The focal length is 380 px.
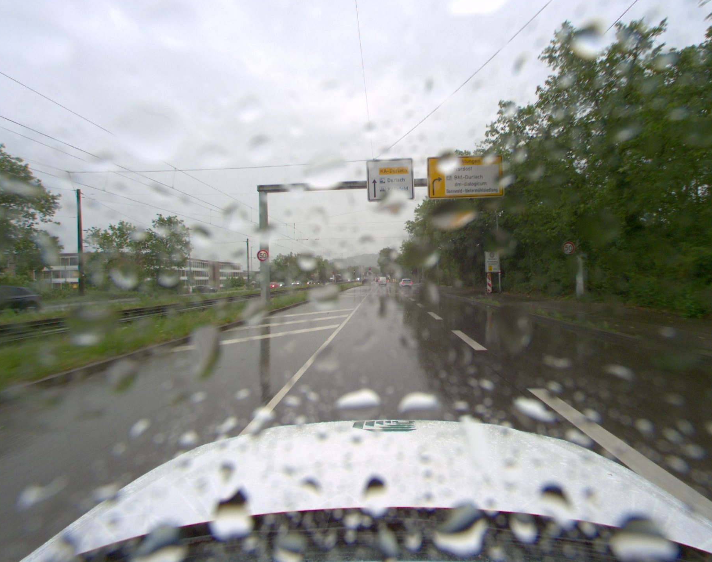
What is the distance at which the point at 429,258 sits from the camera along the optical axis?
731 inches

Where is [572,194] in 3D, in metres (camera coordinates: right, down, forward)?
(8.71, -3.44, 14.71)

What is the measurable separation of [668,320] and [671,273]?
3857mm

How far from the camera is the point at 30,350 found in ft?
22.9

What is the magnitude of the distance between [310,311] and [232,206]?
635cm

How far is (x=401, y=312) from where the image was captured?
18.7 m

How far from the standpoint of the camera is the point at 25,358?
6.66m

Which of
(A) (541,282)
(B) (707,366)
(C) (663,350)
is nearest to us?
(B) (707,366)

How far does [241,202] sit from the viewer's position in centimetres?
1871

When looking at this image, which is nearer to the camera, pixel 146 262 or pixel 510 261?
pixel 510 261

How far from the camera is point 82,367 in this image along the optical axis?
6477 mm

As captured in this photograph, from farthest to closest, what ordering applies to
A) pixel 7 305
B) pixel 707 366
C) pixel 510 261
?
pixel 510 261 → pixel 7 305 → pixel 707 366

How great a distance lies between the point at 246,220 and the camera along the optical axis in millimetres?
18949

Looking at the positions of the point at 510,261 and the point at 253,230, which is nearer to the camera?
the point at 253,230

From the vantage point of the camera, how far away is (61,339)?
838 cm

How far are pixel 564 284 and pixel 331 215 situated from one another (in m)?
13.0

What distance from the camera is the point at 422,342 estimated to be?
18385 mm

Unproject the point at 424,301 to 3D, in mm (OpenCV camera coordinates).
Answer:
(3424, 972, 18495)

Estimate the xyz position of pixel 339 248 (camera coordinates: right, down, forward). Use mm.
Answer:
(-736, -1603, 18945)

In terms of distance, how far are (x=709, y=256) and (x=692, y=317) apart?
193cm

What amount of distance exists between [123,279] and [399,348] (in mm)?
50106

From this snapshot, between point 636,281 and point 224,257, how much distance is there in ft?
58.6

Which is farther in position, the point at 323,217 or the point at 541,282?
the point at 541,282
